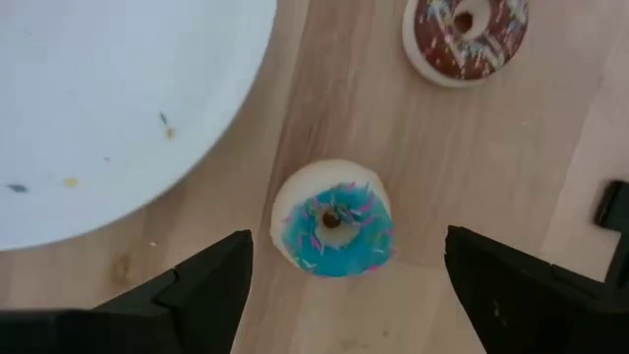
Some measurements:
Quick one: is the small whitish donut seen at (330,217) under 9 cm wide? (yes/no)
Yes
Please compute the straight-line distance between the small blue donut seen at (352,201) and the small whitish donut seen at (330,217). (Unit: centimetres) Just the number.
1.1
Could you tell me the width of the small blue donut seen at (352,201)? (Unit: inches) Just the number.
1.6
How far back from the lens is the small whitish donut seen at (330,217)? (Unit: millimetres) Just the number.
127
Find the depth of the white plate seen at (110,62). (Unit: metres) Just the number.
0.111
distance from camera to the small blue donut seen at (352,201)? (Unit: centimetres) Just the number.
12.3
